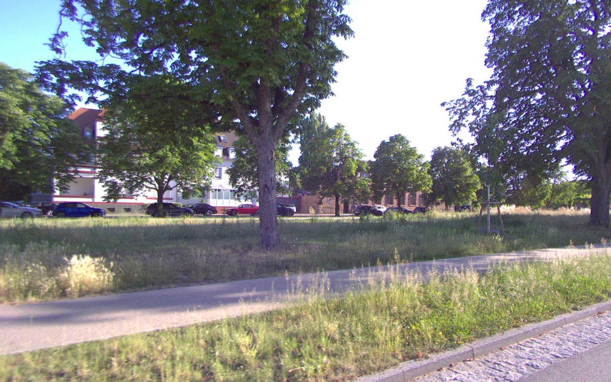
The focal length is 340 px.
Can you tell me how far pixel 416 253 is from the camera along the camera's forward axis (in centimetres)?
868

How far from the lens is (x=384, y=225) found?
14231 millimetres

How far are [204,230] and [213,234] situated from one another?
0.90 m

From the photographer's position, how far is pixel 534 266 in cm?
669

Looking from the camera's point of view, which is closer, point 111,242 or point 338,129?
point 111,242

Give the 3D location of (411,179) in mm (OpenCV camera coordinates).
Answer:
(13685, -1468, 43729)

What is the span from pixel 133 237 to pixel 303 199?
49.1 m

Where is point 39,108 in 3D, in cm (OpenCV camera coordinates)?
(-1935, -572, 2470)

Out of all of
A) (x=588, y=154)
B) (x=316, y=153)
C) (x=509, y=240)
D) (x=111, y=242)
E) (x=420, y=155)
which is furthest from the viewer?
(x=420, y=155)

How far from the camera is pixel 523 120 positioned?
2110 centimetres

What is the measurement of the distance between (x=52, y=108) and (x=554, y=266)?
3184 cm

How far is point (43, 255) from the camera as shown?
5.87 metres

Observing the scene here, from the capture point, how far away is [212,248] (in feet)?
24.1

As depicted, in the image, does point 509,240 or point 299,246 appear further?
point 509,240

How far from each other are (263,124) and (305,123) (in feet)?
17.2

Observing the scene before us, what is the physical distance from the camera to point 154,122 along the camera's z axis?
10491 millimetres

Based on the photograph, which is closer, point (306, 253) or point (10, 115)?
point (306, 253)

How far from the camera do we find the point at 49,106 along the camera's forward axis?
24.9m

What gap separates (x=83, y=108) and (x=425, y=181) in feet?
149

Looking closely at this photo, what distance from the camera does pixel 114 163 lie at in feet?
96.1

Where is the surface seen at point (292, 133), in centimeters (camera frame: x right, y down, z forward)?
(-54, -229, 1408)

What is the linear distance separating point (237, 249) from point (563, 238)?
12.5m

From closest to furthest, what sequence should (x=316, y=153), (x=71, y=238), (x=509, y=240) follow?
(x=71, y=238), (x=509, y=240), (x=316, y=153)
